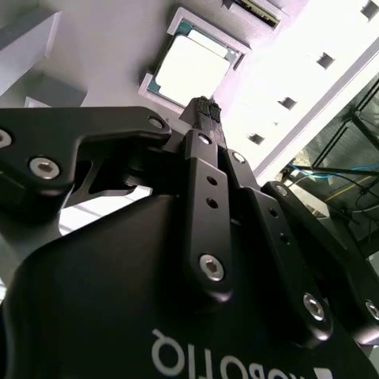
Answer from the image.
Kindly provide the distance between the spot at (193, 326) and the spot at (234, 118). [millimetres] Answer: 224
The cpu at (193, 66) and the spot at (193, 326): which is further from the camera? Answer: cpu at (193, 66)
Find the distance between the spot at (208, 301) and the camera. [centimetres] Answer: 7
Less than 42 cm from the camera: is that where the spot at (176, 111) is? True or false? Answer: true
